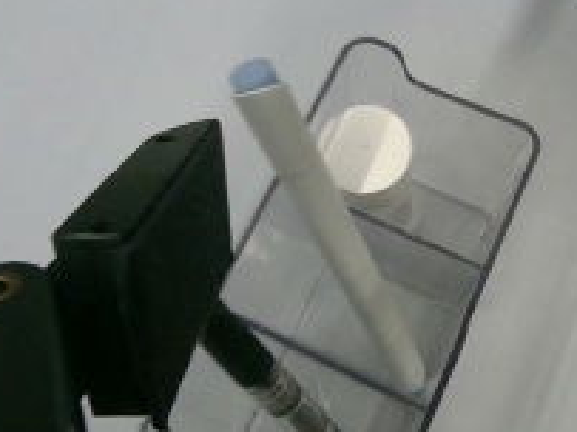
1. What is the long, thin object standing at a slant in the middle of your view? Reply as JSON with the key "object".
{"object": "white pen or marker"}
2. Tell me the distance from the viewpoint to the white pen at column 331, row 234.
Approximately 17.3 centimetres.
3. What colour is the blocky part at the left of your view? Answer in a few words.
It is black.
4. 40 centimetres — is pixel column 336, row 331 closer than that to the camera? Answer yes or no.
Yes.
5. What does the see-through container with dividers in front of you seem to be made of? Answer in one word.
Plastic
